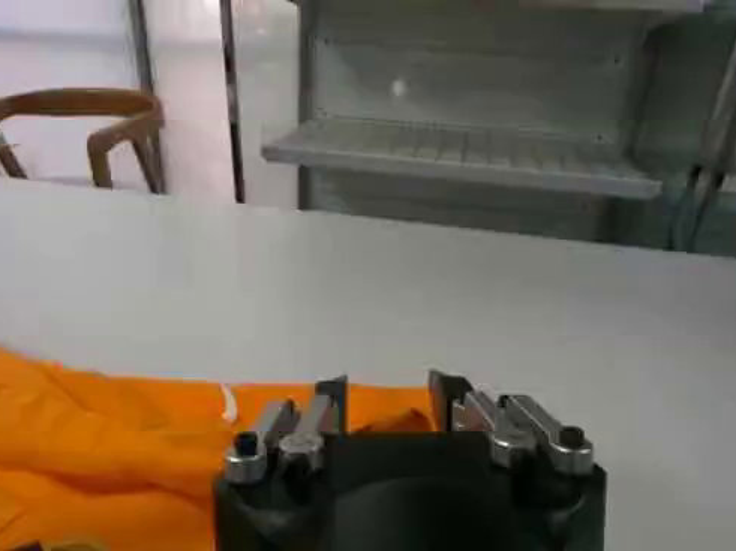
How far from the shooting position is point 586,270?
1.653 feet

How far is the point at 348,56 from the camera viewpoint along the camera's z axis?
141.6 cm

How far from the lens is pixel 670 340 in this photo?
0.391m

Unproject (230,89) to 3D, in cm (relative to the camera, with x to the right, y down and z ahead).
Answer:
(-28.8, -39.0, 105.2)

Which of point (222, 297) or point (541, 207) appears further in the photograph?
point (541, 207)

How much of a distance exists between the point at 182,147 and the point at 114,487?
1878 mm

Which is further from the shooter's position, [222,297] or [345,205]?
[345,205]

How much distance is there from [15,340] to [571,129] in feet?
4.497

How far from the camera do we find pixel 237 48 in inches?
41.17

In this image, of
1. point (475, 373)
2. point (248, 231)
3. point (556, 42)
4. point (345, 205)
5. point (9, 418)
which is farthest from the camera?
point (345, 205)

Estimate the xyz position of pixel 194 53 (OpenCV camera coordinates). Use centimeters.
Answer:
(-61.0, -78.0, 176.3)

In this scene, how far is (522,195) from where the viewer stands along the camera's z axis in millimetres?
1423

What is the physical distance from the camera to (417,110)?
1.436 m

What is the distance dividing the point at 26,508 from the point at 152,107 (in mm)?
1629

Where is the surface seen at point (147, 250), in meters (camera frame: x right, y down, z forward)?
(-0.222, -0.025, 0.506)

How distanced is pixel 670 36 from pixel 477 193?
58.7cm

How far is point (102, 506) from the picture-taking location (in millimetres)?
233

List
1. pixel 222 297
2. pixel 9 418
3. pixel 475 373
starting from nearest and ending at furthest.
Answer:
pixel 9 418, pixel 475 373, pixel 222 297

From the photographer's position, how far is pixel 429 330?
0.394 m

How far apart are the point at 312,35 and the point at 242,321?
1247 mm

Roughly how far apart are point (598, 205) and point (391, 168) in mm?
643

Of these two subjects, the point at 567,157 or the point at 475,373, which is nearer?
the point at 475,373

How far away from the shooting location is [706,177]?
916 millimetres
